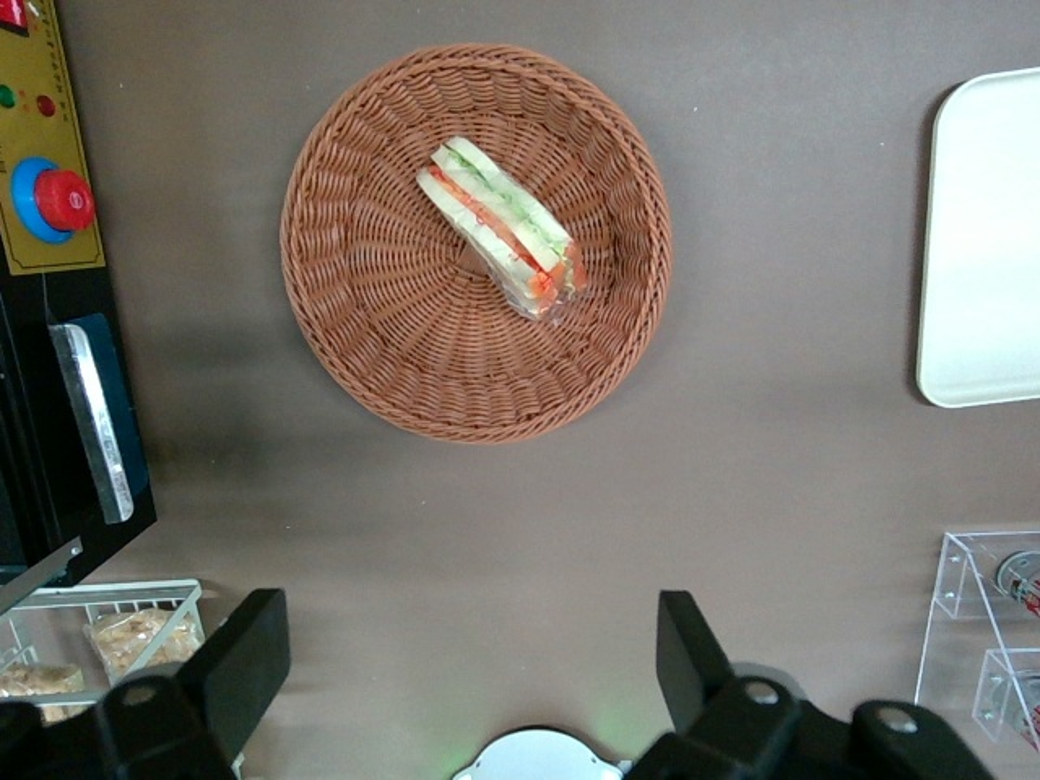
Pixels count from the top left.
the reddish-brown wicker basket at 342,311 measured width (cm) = 29.3
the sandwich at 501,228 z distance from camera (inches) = 16.5
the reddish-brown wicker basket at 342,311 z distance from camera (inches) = 20.3
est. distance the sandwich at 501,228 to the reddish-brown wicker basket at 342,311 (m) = 0.169
